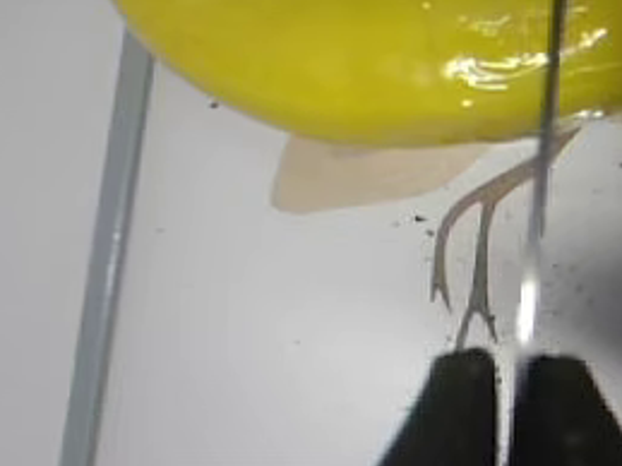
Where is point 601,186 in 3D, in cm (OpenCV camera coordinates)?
(5.6, -0.9, 22.4)

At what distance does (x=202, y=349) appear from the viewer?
0.842 feet

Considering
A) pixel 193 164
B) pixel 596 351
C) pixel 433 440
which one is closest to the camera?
pixel 433 440

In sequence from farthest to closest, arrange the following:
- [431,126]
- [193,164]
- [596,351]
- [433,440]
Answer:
[193,164]
[596,351]
[431,126]
[433,440]

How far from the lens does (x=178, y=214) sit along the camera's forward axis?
25.7cm

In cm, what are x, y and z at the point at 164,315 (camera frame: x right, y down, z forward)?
(-3.0, 1.7, 25.9)

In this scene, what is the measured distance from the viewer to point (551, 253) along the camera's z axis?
0.23 metres

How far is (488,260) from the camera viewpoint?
0.23 metres

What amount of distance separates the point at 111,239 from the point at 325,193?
0.05 m

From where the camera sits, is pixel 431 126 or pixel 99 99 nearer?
pixel 431 126

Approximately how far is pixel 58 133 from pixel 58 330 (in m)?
0.04

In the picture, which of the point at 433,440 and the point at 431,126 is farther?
the point at 431,126

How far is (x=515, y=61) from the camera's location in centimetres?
19.2

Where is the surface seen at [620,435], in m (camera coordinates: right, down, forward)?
(0.026, 0.017, 0.099)

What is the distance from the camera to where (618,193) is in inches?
8.79

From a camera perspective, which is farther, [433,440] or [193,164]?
[193,164]

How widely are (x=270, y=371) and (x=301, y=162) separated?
4.4cm

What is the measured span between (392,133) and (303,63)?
0.79 inches

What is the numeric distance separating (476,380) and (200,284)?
0.15 meters

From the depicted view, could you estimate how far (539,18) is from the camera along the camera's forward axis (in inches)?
7.42

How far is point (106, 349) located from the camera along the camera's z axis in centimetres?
26.3

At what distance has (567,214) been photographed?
227 mm

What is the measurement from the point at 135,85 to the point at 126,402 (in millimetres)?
67
